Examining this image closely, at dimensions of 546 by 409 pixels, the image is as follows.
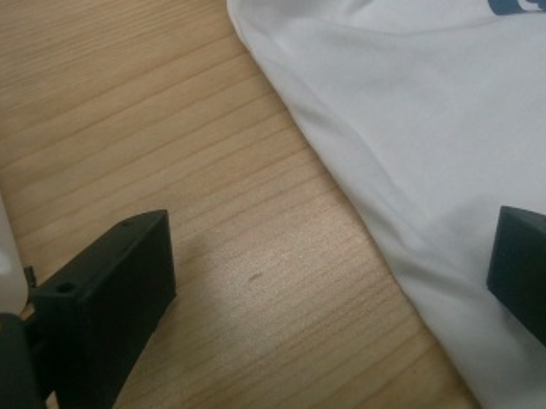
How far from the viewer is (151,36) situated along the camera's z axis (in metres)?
0.137

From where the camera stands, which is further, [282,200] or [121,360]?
[282,200]

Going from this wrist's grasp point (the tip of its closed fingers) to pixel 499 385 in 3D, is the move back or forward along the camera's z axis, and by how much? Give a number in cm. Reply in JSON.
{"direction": "back", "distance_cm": 2.3}

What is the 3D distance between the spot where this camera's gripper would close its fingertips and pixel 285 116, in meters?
0.038

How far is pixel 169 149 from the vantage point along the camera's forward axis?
0.394ft

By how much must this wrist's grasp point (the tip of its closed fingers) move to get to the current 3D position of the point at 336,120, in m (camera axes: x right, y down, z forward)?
(0.005, -0.034, 0.007)

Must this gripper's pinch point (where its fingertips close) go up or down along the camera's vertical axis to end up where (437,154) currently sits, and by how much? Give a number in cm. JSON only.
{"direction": "up", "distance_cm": 2.2}

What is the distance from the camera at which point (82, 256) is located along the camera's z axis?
0.070 metres

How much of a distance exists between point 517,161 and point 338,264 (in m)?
0.065

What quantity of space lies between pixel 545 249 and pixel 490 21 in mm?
96

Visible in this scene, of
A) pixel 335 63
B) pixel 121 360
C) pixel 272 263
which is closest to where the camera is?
pixel 121 360

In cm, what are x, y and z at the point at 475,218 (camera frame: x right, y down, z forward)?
(5.9, 0.4, 10.4)

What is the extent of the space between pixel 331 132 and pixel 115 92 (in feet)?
0.248

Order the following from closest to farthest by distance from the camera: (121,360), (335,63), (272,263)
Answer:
(121,360) < (272,263) < (335,63)

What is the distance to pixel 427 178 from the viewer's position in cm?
10.9

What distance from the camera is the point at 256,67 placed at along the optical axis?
0.129 m

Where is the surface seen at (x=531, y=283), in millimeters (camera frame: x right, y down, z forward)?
(54, 17, 74)

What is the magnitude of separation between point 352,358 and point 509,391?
0.124 feet

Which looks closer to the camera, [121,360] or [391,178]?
[121,360]

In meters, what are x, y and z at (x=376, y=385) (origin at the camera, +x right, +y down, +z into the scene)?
(0.026, 0.046, 0.092)

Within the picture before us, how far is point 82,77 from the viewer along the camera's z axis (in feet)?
0.434

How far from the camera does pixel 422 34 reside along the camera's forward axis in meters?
0.128

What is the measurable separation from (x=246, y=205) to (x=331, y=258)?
30mm

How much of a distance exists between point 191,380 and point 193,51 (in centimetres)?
10.7

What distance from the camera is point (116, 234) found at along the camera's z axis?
0.078 metres

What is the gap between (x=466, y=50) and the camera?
124 mm
